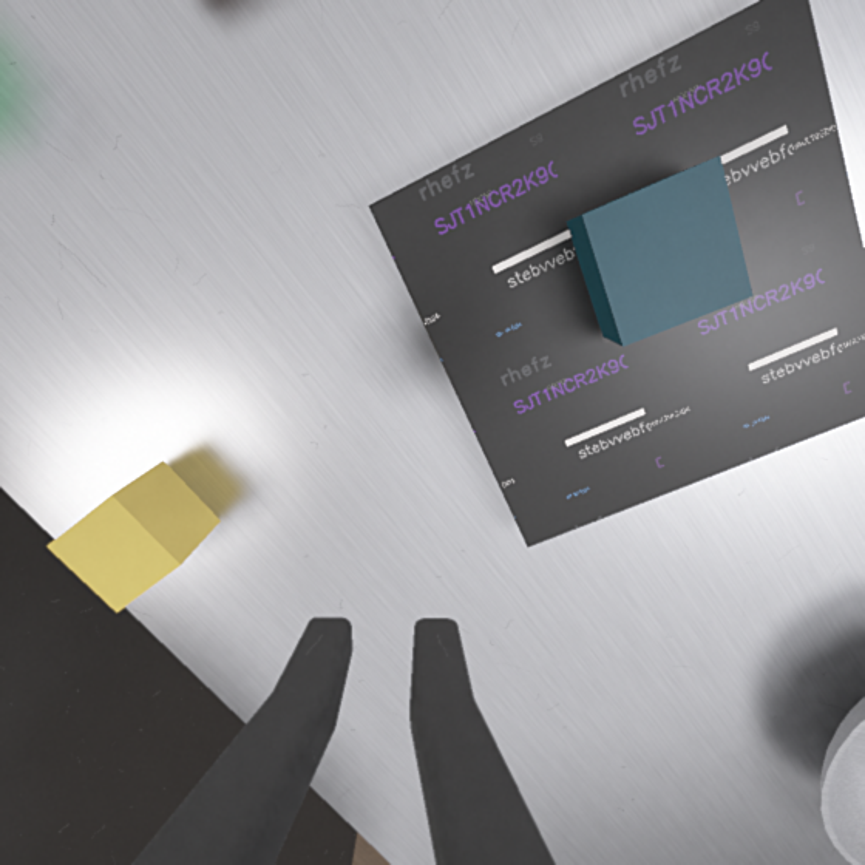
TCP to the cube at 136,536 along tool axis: 4.2 inches
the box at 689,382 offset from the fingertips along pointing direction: 4.6 inches
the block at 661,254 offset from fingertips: 3.4 inches to the right, 3.1 inches up, 3.6 inches forward
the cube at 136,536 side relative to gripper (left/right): left
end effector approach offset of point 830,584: 5.5 inches
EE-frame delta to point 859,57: 6.6 inches to the right, 5.8 inches up, 5.4 inches forward
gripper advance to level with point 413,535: 5.7 inches
